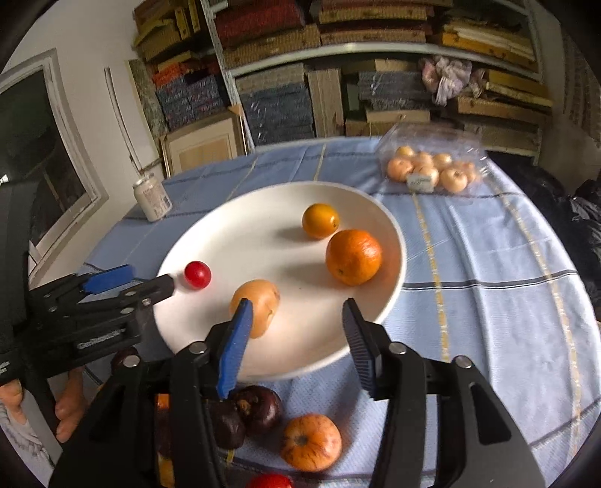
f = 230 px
Let me check the distance from the point at <139, 112> to the point at <183, 414>.
Options: 362.0 centimeters | 175.4 centimeters
175.4 centimeters
What depth does the camera see the point at <485, 240> at?
Options: 20.6 centimeters | 30.0 centimeters
20.6 centimeters
Find the real distance, not the image one, between the point at <268, 298> and the point at <238, 68>.
Options: 54.8 centimeters | 85.6 centimeters | 133.8 centimeters
133.8 centimeters
Compute the depth of the point at <415, 193> in camera coordinates.
Options: 50.5 centimeters | 30.0 centimeters | 17.9 centimeters
30.0 centimeters
Work out how far the point at <183, 414> is from the camera's viewpoint.
Options: 26.1 centimeters | 8.2 centimeters | 4.6 centimeters | 14.6 centimeters
4.6 centimeters
